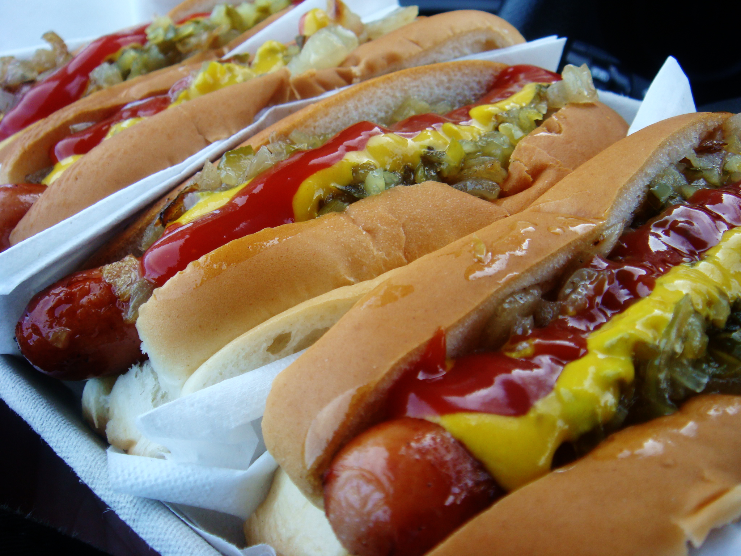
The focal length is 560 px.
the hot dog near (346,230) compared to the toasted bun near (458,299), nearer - the toasted bun
